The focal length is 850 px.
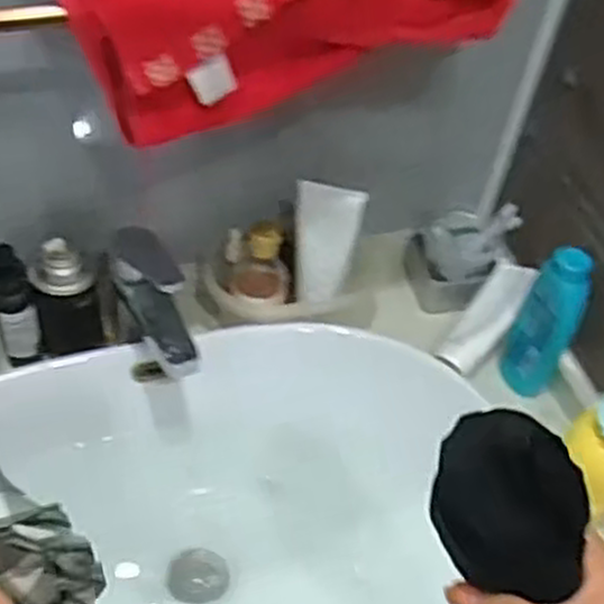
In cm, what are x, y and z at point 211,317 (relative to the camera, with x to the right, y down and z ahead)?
(-10.0, 1.9, 94.0)

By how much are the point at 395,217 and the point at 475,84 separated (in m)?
0.162

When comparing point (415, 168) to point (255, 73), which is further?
point (415, 168)

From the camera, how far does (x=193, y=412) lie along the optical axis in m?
0.827

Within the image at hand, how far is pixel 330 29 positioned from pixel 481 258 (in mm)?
383

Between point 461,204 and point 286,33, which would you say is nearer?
point 286,33

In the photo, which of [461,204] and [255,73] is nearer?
[255,73]

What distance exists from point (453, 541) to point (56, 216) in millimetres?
550

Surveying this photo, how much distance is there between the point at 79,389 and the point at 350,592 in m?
0.316

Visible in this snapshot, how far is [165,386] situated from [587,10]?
50.1 cm

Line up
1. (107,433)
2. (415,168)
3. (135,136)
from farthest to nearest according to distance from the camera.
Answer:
(415,168) > (107,433) > (135,136)

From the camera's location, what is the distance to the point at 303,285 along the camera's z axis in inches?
34.70

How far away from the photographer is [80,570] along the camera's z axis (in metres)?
0.410

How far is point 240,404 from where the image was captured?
83.6cm

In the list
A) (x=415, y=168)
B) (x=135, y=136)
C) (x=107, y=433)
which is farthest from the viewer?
(x=415, y=168)

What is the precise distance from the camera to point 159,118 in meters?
0.630

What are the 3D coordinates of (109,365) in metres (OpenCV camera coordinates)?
(-0.185, 0.062, 0.809)

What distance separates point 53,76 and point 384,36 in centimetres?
28.4

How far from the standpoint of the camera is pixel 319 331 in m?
0.851

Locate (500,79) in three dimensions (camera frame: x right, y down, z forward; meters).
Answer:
(0.194, -0.215, 0.904)

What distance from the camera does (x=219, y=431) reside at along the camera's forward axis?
0.829 m

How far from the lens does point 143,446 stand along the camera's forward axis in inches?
31.77

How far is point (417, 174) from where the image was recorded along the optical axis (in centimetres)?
97.1
